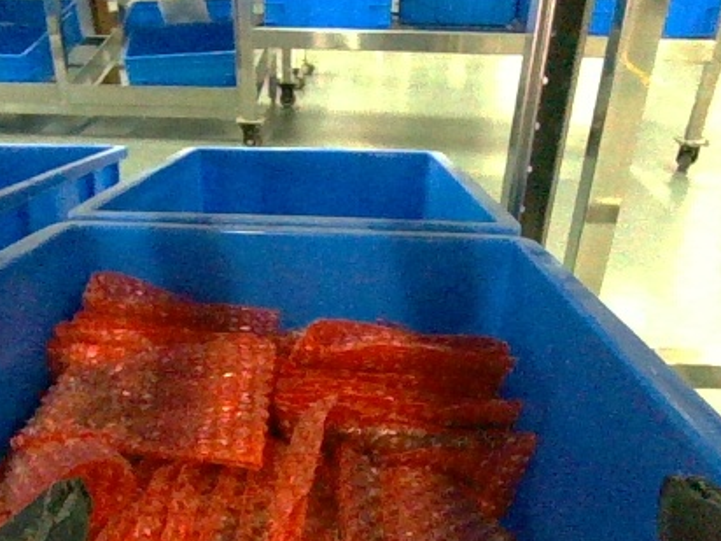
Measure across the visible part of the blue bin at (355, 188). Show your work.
Real span ≈ 34.4 cm
Endpoints: (127, 181), (486, 193)
Apparent span = √((486 − 127)² + (193 − 181)²) = 359 px
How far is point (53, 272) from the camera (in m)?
0.467
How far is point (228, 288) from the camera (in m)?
0.522
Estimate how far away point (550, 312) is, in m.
0.399
